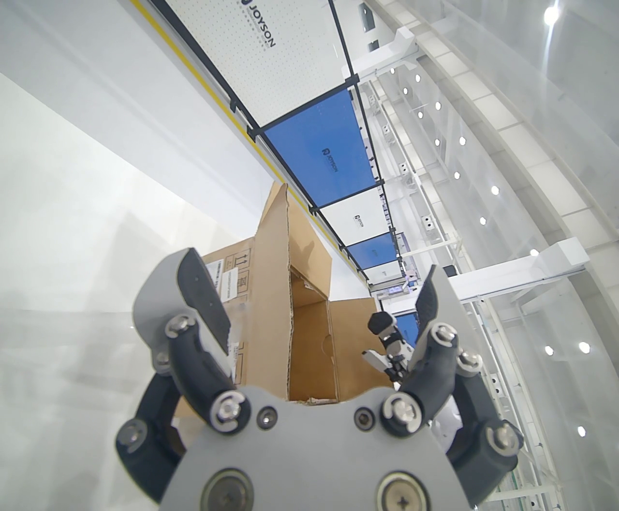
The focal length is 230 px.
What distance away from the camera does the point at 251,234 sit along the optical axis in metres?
1.910

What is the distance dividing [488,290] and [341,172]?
4.444m

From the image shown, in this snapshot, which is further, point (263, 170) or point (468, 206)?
point (468, 206)

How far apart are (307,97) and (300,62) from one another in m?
0.290

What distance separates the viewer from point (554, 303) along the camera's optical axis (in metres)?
4.766

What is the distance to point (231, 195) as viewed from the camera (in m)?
1.793

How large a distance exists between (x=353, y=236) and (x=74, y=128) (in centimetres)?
421.8

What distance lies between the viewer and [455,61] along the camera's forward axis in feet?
17.085

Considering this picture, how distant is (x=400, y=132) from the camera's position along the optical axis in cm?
684.9

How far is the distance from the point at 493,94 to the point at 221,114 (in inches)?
240.96

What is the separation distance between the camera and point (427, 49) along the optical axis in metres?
5.406

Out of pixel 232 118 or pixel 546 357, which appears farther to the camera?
pixel 546 357

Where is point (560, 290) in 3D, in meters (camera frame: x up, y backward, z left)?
(-0.752, -4.565, -5.192)

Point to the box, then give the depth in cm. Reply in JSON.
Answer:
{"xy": [272, 291], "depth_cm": 24.4}

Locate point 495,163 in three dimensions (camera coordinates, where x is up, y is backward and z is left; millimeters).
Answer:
(2121, -5125, -4125)

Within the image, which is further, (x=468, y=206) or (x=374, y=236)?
(x=468, y=206)

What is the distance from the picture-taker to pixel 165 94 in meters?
1.395

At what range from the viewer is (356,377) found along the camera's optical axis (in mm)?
493
